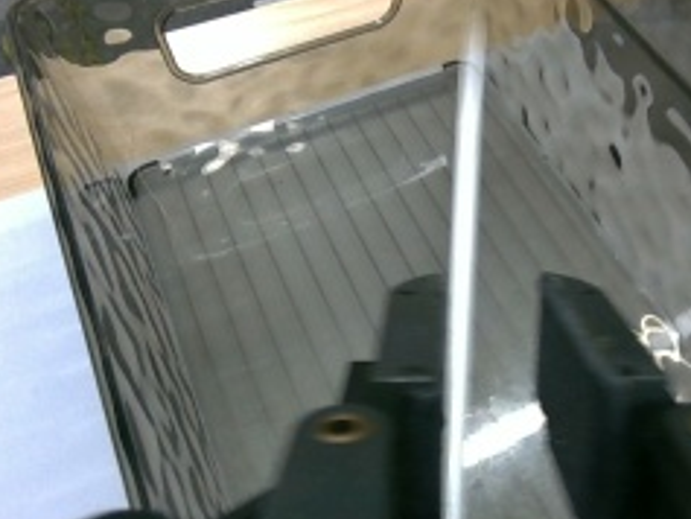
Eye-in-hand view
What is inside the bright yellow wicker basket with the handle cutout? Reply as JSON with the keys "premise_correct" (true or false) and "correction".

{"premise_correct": false, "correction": "The container with the handle cutout is not bright yellow wicker; it is a dark, shiny, translucent bin."}

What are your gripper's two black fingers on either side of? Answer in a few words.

A thin white stick or straw

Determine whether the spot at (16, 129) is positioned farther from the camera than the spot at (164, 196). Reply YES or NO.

YES.

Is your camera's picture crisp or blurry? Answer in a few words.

Rather blurry

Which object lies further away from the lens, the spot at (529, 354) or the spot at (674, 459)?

Of the spot at (529, 354) and the spot at (674, 459), the one with the larger depth is the spot at (529, 354).

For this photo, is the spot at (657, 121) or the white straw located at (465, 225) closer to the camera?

Of the spot at (657, 121) and the white straw located at (465, 225), nearest the camera position is the spot at (657, 121).

